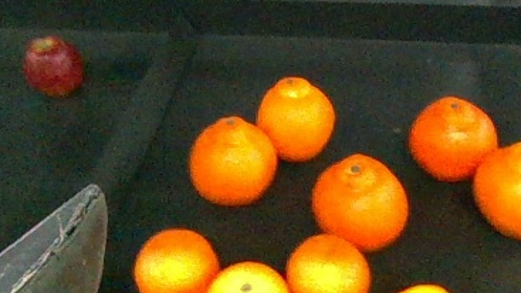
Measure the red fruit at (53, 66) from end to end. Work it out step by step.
Real span ≈ 8.7 cm
Edge pixels: (53, 36), (53, 96)
Apparent span = 96 - 36 = 60 px
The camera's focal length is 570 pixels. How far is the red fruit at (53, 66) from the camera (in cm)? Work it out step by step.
Distance from the camera = focal length * real span / apparent span = 570 * 8.7 / 60 = 82.7 cm
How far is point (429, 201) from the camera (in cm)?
61.4
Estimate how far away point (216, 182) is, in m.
0.581
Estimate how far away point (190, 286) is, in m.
0.482
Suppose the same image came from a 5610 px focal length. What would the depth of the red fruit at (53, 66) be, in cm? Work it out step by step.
Distance from the camera = focal length * real span / apparent span = 5610 * 8.7 / 60 = 813.4 cm
